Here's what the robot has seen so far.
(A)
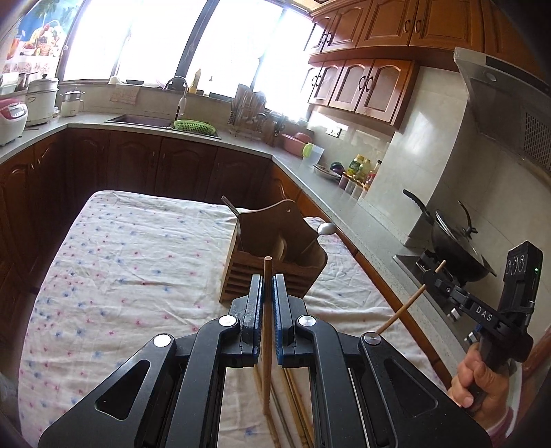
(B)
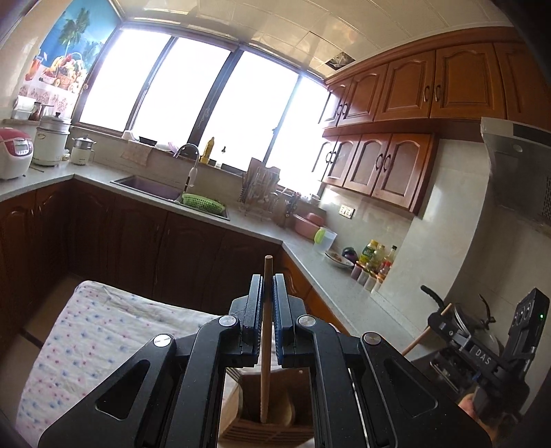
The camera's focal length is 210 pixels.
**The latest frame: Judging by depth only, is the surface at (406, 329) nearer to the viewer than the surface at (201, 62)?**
yes

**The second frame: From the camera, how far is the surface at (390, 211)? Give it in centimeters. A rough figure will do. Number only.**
122

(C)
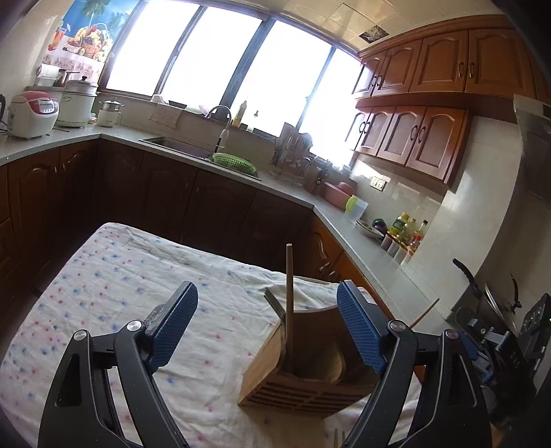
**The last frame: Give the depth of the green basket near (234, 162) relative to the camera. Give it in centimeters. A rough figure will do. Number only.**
121

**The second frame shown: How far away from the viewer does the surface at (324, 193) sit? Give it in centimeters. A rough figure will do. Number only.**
205

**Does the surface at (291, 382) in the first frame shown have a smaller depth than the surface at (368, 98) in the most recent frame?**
yes

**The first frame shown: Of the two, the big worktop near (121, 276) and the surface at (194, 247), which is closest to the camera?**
big worktop near (121, 276)

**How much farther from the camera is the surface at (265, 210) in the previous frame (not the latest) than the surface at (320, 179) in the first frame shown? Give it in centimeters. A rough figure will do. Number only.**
42

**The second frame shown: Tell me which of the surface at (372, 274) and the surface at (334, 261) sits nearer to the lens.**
surface at (372, 274)

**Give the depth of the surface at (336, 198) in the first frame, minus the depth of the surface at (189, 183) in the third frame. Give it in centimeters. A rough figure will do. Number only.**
-16

